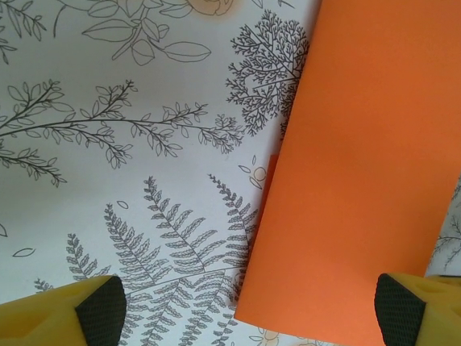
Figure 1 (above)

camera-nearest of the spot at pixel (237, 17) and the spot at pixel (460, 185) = spot at pixel (237, 17)
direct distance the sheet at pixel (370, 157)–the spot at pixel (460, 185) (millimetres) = 162
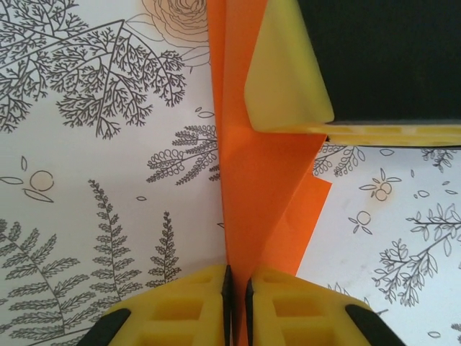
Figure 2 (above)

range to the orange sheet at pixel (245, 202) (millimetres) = 97
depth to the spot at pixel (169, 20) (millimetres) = 113
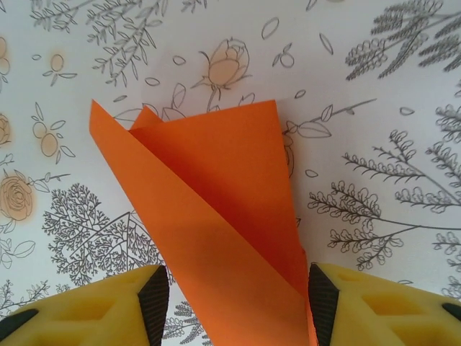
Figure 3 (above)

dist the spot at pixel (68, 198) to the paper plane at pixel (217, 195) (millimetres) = 89
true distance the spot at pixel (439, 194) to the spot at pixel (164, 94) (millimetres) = 112
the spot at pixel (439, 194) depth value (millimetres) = 93
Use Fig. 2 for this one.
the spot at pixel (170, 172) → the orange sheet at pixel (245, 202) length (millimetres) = 30
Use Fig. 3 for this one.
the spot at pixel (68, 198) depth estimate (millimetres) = 148
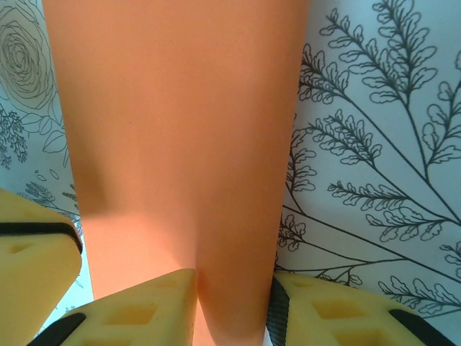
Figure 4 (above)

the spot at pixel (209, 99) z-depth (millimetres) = 72
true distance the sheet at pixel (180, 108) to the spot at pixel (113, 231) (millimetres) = 63
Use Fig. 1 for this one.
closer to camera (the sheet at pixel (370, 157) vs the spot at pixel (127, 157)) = spot at pixel (127, 157)
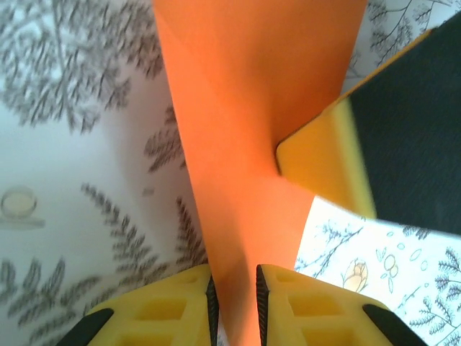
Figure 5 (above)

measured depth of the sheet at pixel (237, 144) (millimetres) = 102
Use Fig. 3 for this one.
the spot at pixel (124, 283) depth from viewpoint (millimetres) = 76
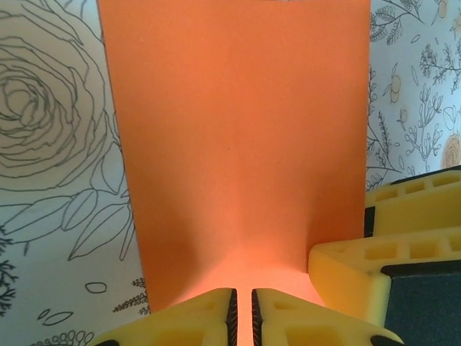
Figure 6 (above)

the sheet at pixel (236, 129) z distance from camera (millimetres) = 103
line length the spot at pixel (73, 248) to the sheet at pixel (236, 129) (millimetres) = 56
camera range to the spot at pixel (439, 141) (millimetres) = 214
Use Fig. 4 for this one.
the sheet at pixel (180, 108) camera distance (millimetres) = 78
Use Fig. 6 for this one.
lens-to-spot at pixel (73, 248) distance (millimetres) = 78
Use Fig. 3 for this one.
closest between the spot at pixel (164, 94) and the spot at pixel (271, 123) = spot at pixel (271, 123)
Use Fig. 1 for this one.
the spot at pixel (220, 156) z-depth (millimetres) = 151
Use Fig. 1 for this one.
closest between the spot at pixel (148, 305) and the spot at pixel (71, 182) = spot at pixel (71, 182)
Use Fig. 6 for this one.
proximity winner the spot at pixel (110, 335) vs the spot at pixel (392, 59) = spot at pixel (110, 335)
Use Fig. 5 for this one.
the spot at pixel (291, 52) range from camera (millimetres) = 113
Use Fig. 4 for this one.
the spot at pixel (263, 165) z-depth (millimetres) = 71
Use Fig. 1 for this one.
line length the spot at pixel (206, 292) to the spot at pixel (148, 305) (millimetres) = 29
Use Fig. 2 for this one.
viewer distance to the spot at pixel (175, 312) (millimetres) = 72
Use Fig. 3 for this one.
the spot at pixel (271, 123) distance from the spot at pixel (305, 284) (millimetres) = 62
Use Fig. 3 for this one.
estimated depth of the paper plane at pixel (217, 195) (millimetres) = 111
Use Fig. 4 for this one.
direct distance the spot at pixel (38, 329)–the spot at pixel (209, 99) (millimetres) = 83
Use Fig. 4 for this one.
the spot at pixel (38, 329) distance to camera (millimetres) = 82
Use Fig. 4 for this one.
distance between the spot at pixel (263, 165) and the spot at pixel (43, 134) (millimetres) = 96
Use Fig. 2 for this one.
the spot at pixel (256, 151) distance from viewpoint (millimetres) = 96
